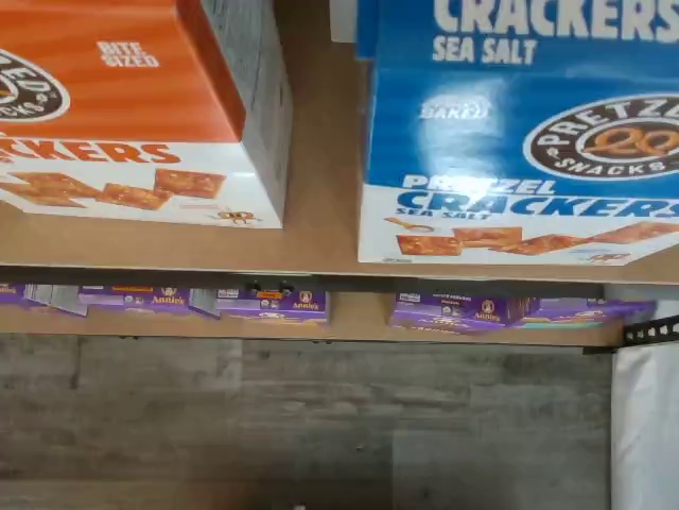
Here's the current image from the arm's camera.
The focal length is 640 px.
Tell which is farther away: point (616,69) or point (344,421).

Point (344,421)

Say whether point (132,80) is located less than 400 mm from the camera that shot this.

Yes

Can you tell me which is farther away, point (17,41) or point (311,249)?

Point (311,249)

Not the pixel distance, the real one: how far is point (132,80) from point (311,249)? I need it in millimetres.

179 mm

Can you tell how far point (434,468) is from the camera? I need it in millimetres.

1012 mm

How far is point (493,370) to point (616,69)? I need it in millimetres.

941 mm

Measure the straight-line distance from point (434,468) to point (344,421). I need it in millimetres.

159 mm

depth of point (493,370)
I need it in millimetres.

1035 mm

